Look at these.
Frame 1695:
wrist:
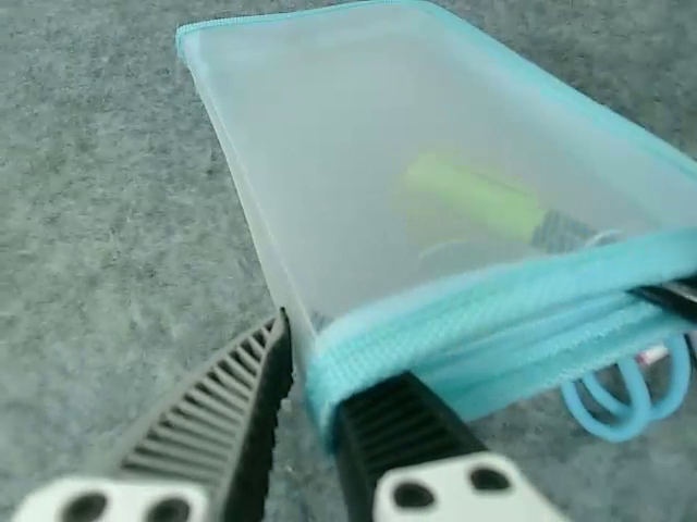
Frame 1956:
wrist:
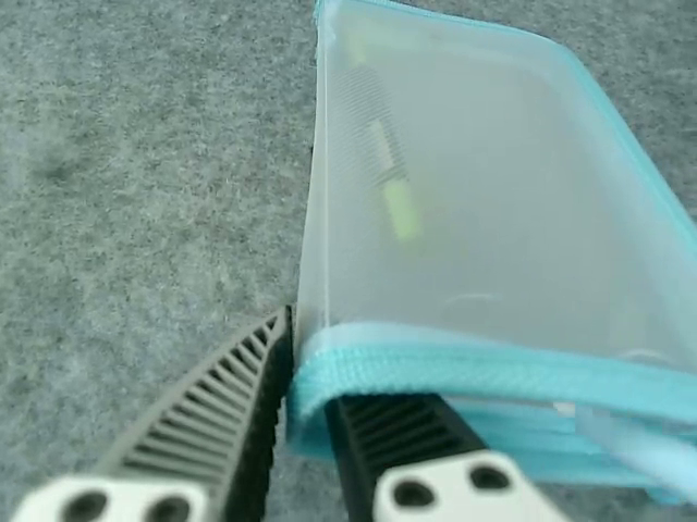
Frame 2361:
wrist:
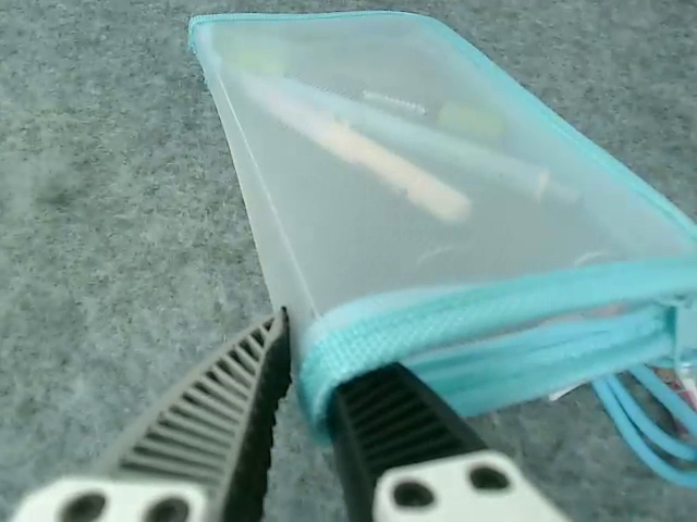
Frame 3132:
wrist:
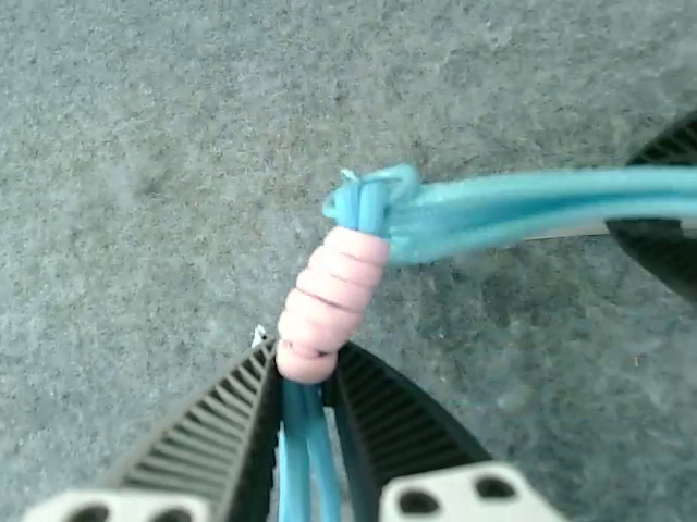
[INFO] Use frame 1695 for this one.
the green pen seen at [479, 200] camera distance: 20 centimetres
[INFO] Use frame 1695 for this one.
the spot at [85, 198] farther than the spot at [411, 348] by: 10 centimetres
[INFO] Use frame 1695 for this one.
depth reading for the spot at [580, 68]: 22 centimetres
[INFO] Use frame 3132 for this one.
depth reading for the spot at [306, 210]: 22 centimetres
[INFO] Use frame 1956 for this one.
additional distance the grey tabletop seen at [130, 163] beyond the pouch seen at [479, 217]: 3 centimetres
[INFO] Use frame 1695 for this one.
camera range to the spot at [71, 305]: 18 centimetres
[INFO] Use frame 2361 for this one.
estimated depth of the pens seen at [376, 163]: 20 centimetres
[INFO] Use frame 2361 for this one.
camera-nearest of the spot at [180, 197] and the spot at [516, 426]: The spot at [516, 426]
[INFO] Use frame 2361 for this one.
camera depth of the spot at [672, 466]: 17 centimetres
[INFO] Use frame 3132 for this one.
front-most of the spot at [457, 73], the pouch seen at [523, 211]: The pouch seen at [523, 211]
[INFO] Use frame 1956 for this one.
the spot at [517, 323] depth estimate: 15 centimetres
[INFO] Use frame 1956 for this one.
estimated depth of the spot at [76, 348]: 17 centimetres
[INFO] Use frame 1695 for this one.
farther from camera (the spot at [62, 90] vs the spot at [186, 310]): The spot at [62, 90]
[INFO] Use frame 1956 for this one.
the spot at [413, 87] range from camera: 19 centimetres
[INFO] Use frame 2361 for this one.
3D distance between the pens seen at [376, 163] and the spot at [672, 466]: 16 centimetres
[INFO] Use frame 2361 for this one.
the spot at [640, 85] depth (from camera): 23 centimetres
